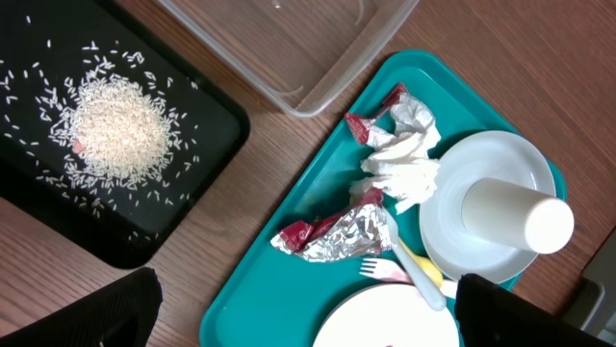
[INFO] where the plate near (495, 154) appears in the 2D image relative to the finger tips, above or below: above
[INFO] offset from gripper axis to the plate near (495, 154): 22.6 centimeters right, 7.2 centimeters down
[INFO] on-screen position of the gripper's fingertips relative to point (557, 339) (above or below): above
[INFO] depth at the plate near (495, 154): 37.7 centimeters
